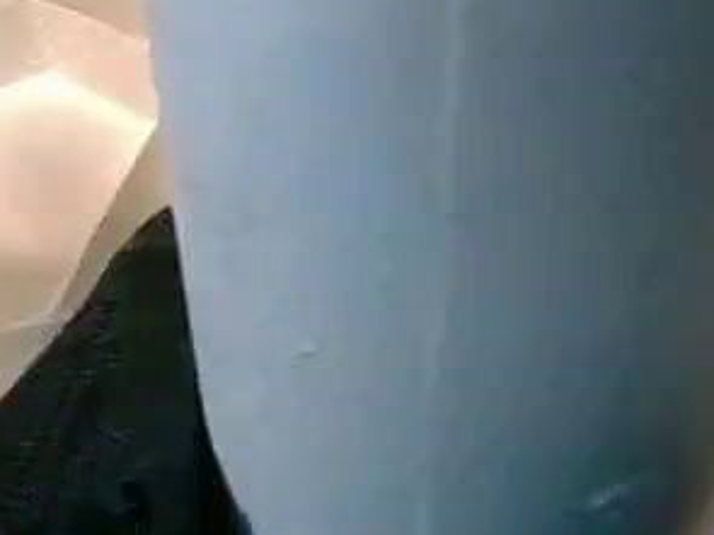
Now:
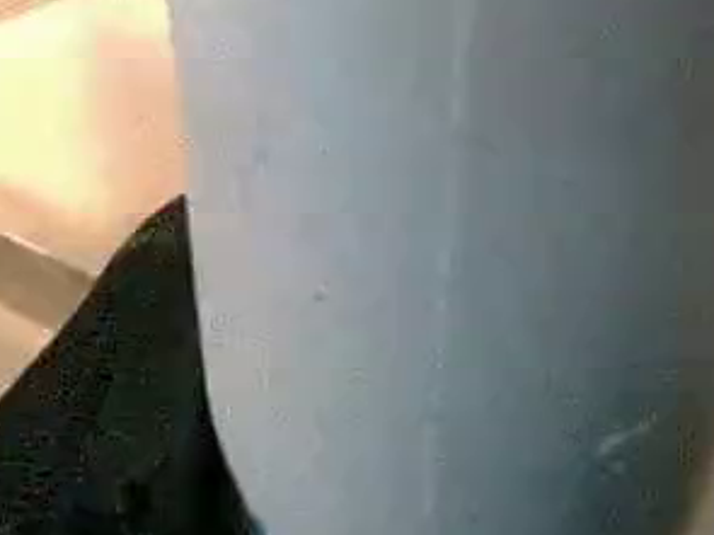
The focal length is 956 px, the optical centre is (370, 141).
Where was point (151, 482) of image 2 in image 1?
on the gripper
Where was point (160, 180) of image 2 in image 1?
hidden
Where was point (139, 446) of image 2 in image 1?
on the gripper
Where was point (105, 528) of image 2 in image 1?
on the gripper
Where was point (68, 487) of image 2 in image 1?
on the gripper
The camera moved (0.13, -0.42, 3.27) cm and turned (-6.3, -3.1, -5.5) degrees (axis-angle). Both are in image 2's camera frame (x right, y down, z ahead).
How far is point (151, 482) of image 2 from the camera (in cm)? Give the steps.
Same point in image 1: it moves with the camera, so can't triangulate
Depth by eye ≈ 6.5 cm
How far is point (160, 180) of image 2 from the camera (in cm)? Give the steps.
Same point in image 1: hidden, so can't triangulate
Depth by eye ≈ 31.5 cm
